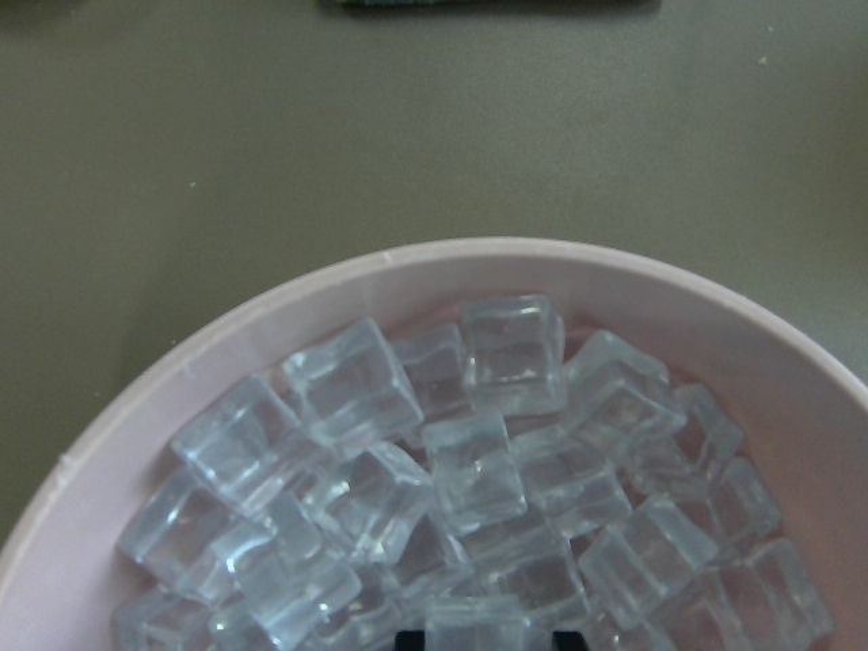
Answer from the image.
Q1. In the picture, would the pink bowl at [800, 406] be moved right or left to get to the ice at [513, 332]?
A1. left

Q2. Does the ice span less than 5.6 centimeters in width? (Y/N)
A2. Y

